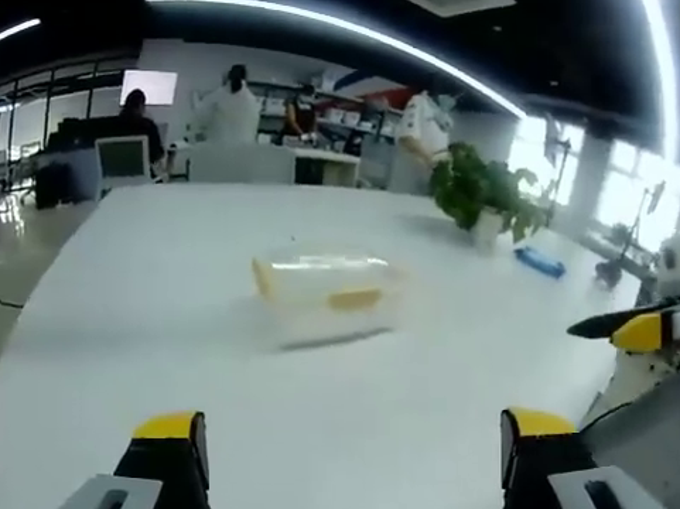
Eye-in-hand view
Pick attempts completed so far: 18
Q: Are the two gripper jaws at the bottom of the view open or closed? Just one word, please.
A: Open
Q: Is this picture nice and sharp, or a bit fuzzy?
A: It's rather fuzzy, with soft, blurred detail and bright glare from the windows and ceiling lights.
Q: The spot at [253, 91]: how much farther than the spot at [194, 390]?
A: I'd say 415.8 cm.
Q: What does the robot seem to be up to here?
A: It seems to be moving its open gripper toward a clear and yellowish object on a white table.
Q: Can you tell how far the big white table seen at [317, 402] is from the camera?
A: It's 25.4 cm away.
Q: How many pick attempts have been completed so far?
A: So far, 18 pick attempts have been completed.
